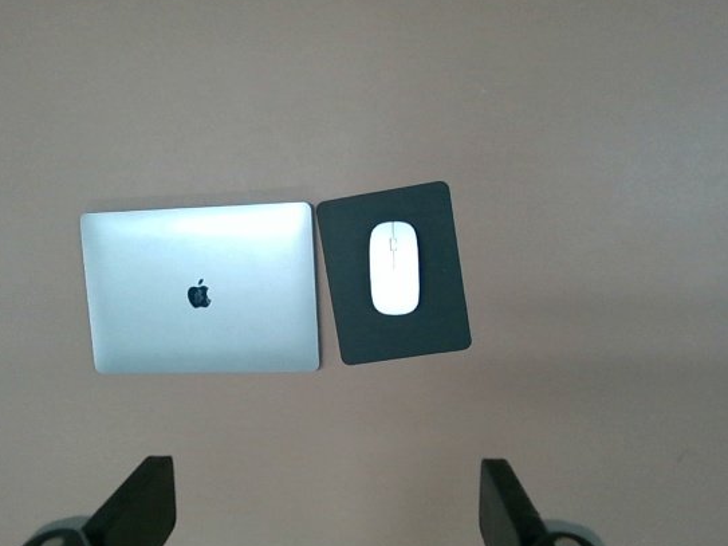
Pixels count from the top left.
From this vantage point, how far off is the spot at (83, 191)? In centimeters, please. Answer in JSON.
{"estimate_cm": 67.1}

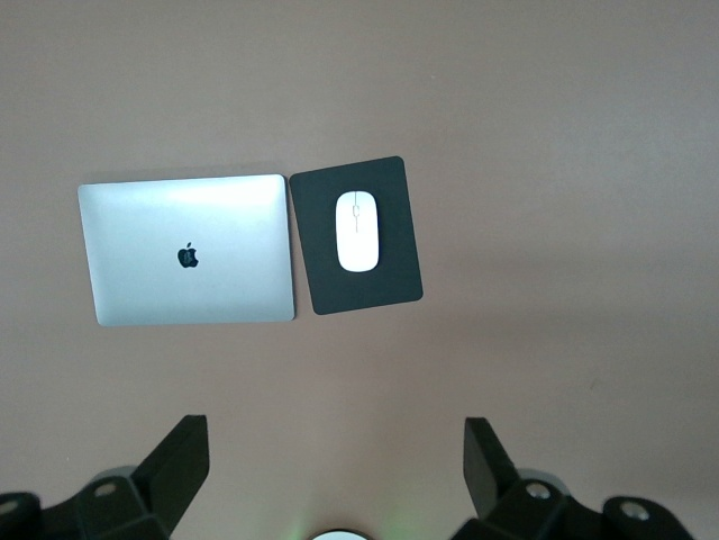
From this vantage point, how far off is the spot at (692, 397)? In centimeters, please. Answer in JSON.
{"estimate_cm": 65.1}

